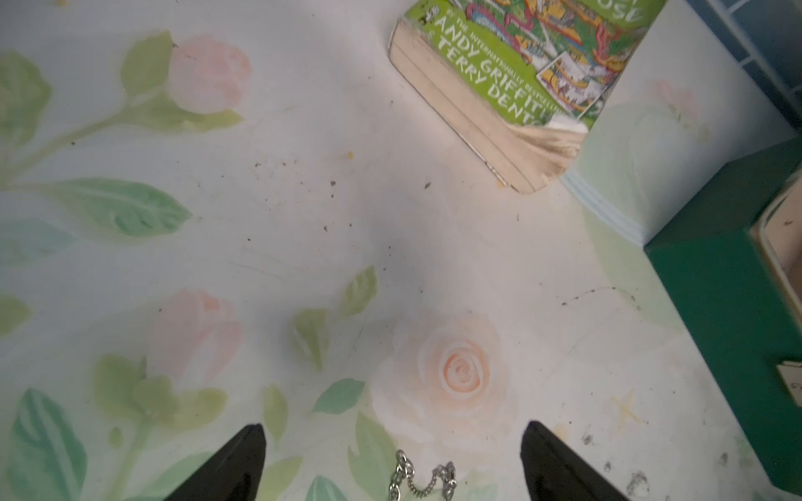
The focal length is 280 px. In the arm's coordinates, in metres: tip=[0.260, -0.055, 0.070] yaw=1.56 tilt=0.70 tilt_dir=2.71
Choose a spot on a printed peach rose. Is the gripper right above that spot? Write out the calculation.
Printed peach rose: pixel (210, 67)
Spot straight below the gripper: (354, 385)
Gap right in the image ≈ -0.082 m
Gap up in the image ≈ 0.160 m
Image right, in the arm's axes = (cos(yaw), sin(yaw)) = (cos(1.56), sin(1.56)) = (0.011, 1.000)
Image up, in the arm's axes = (-sin(yaw), cos(yaw)) = (-1.000, 0.011)
Move = gap right · image right + gap up · image up = -0.082 · (0.011, 1.000) + 0.160 · (-1.000, 0.011) = (-0.161, -0.080) m
New position = tip + move = (0.260, -0.055) + (-0.161, -0.080) = (0.099, -0.135) m
Length of the move = √((-0.161)² + (-0.080)²) = 0.180 m
Lined up (within 0.02 m)? 0.180 ≥ 0.02, so no
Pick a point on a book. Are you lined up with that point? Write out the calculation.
Book: pixel (516, 67)
Spot straight below the gripper: (354, 385)
Gap right in the image ≈ 0.090 m
Gap up in the image ≈ 0.177 m
Image right, in the arm's axes = (cos(yaw), sin(yaw)) = (cos(1.56), sin(1.56)) = (0.011, 1.000)
Image up, in the arm's axes = (-sin(yaw), cos(yaw)) = (-1.000, 0.011)
Move = gap right · image right + gap up · image up = 0.090 · (0.011, 1.000) + 0.177 · (-1.000, 0.011) = (-0.176, 0.092) m
New position = tip + move = (0.260, -0.055) + (-0.176, 0.092) = (0.084, 0.037) m
Length of the move = √((-0.176)² + 0.092²) = 0.199 m
Lined up (within 0.02 m)? 0.199 ≥ 0.02, so no
